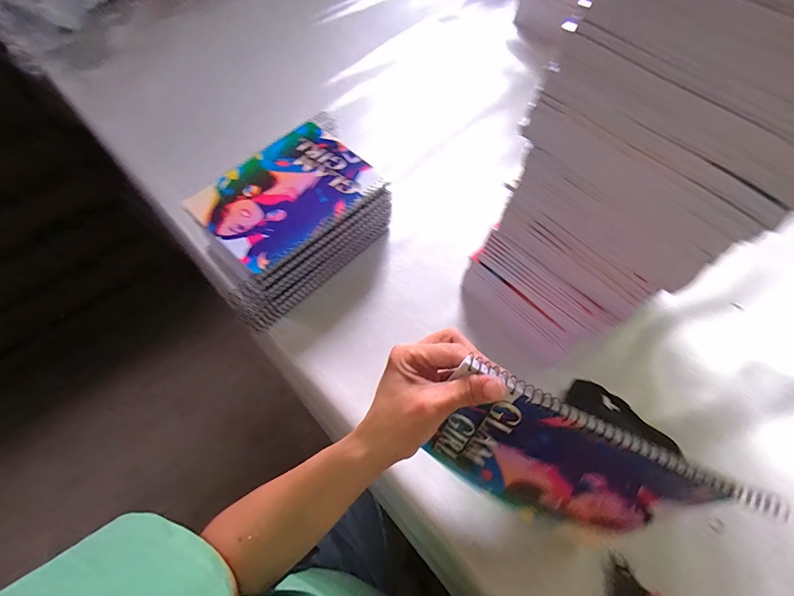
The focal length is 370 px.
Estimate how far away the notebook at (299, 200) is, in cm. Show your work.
Edge pixels: (218, 245), (354, 152)
Real span ≈ 19.7 cm
Span in pixels = √((354 − 218)² + (245 − 152)²) = 165 px
Depth = focal length × real span ÷ span in pixels = 370 × 19.7 ÷ 165 = 44.2 cm
